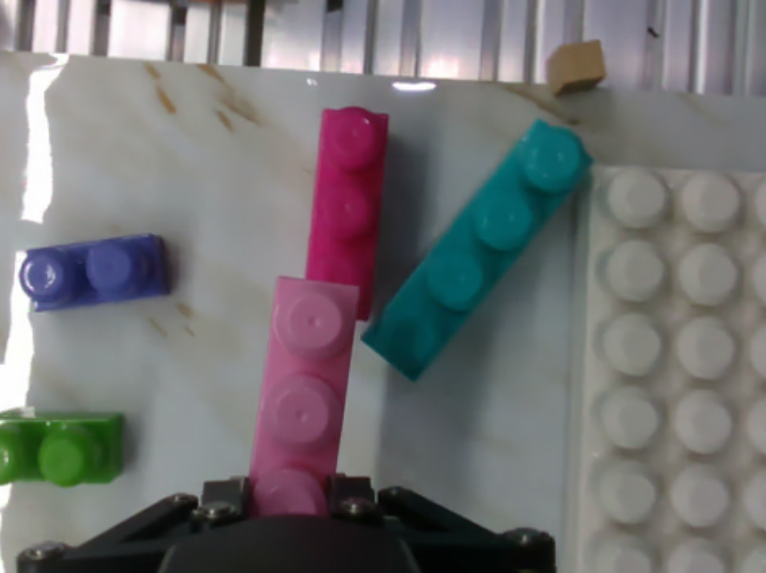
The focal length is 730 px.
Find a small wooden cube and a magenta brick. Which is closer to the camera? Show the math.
Small wooden cube: at (574, 65), depth ≈ 34.4 cm
Magenta brick: at (347, 194), depth ≈ 31.2 cm
Comparison: 31.2 < 34.4
Answer: magenta brick
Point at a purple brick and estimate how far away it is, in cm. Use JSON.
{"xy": [93, 272], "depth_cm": 33.8}
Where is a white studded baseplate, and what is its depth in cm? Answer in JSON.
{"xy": [703, 358], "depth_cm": 31.8}
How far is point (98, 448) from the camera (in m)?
0.347
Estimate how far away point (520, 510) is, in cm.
36.0
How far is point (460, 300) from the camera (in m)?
0.308
